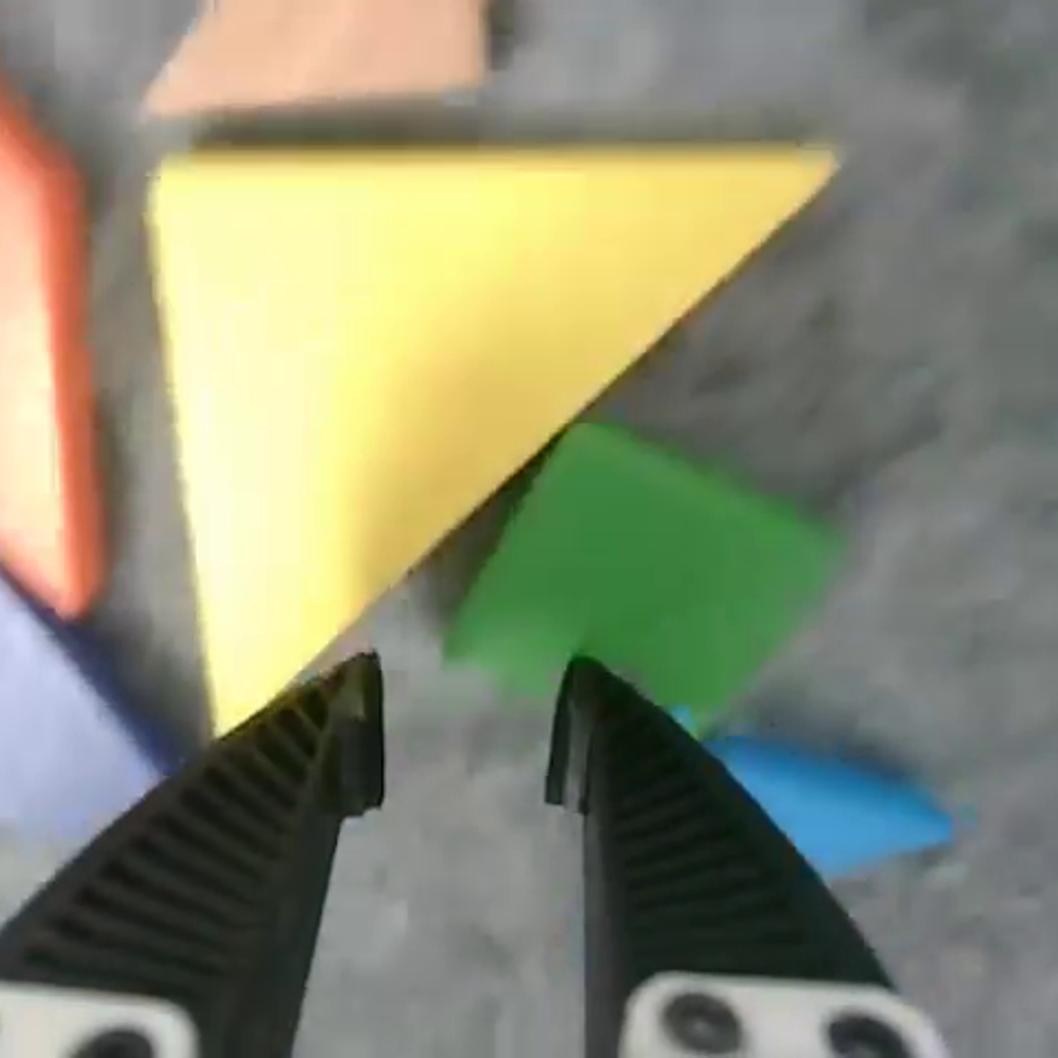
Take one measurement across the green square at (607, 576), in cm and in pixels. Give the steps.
Physical size ≈ 3.4 cm
Opposite edges: (503, 529), (772, 652)
Apparent size = sqrt((772 - 503)^2 + (652 - 529)^2) = 296 px
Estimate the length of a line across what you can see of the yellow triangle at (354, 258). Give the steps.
Physical size ≈ 4.7 cm
Opposite edges: (222, 116), (534, 452)
Apparent size = sqrt((534 - 222)^2 + (452 - 116)^2) = 459 px
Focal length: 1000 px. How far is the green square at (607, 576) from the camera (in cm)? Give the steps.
Distance from the camera = focal length * physical size / apparent size = 1000 * 3.4 / 296 = 11.5 cm
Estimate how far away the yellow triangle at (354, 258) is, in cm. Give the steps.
Distance from the camera = focal length * physical size / apparent size = 1000 * 4.7 / 459 = 10.2 cm
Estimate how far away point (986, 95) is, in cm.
9.8
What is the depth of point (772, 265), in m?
0.106
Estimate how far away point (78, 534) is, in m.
0.118
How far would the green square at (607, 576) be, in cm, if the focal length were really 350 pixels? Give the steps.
Distance from the camera = focal length * physical size / apparent size = 350 * 3.4 / 296 = 4.0 cm
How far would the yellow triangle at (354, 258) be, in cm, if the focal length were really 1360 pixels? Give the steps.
Distance from the camera = focal length * physical size / apparent size = 1360 * 4.7 / 459 = 13.9 cm
